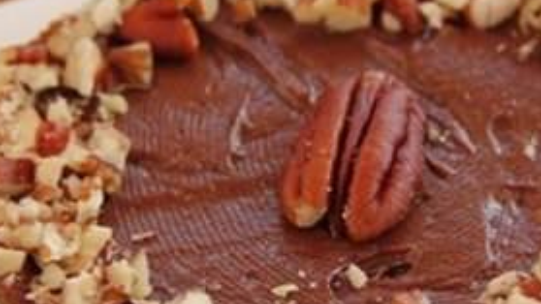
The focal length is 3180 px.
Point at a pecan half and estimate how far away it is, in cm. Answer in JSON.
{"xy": [357, 157], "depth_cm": 45.9}
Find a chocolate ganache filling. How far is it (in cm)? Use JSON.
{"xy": [458, 206], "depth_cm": 46.1}
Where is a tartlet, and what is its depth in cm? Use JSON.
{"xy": [406, 299], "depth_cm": 44.3}
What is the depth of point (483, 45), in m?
0.487
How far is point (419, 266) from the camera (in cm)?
45.2
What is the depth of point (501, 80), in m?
0.482
